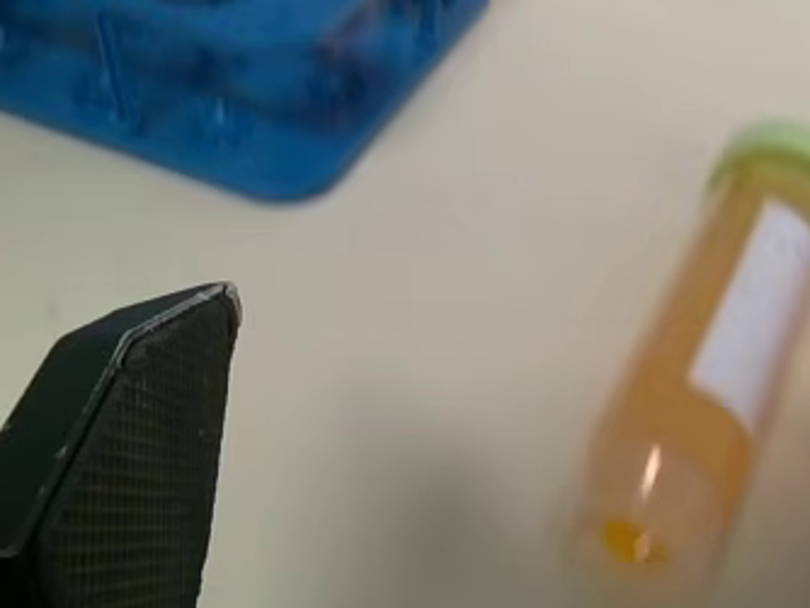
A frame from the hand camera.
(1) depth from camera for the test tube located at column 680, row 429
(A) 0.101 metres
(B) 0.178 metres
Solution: (B)
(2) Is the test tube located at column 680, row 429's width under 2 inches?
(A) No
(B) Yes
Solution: (B)
